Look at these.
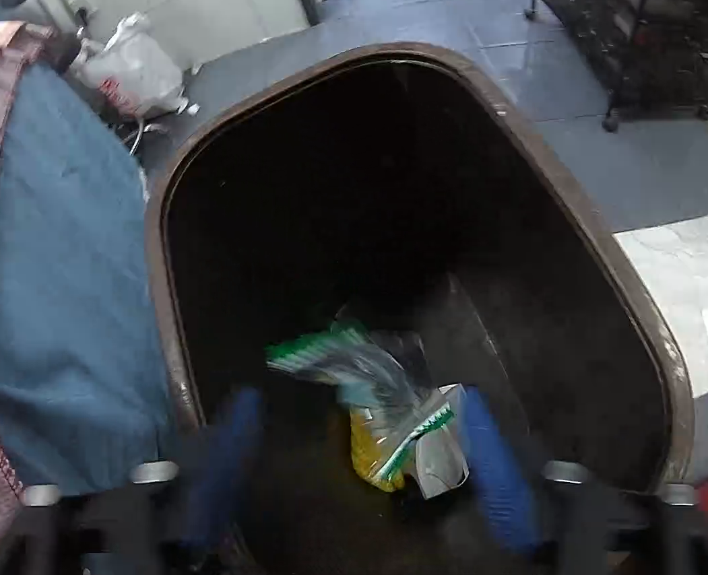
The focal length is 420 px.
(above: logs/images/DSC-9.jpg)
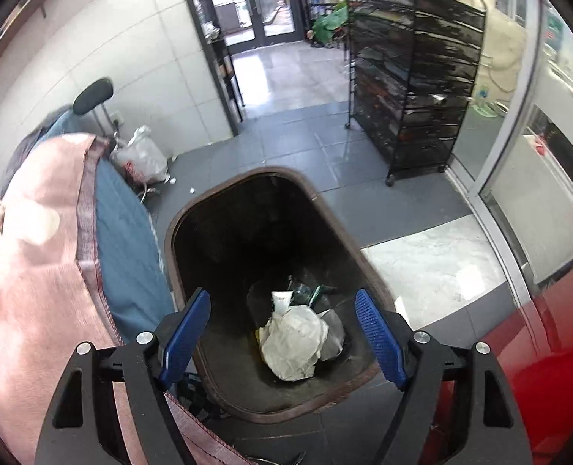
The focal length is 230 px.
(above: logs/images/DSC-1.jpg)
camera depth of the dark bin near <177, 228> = 0.302m.
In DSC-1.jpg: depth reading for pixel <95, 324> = 0.109m.
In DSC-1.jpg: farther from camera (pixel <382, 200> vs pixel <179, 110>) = Pixel <179, 110>.
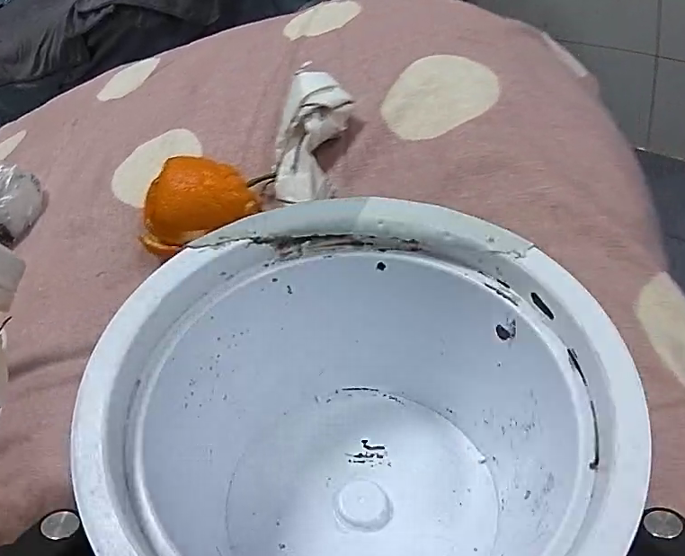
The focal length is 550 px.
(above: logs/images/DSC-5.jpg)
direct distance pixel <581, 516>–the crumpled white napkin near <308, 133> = 0.269m.
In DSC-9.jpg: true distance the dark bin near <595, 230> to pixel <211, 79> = 1.291m.
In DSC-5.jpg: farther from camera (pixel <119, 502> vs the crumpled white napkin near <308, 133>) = The crumpled white napkin near <308, 133>.
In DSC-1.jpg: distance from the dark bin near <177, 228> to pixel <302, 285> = 0.326m.
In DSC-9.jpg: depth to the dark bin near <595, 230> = 0.158m.
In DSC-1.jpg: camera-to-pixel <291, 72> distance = 2.150m.
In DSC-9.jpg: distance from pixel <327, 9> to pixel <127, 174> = 1.047m.
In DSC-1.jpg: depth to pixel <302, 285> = 0.534m.
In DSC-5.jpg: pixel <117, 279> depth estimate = 0.320m.
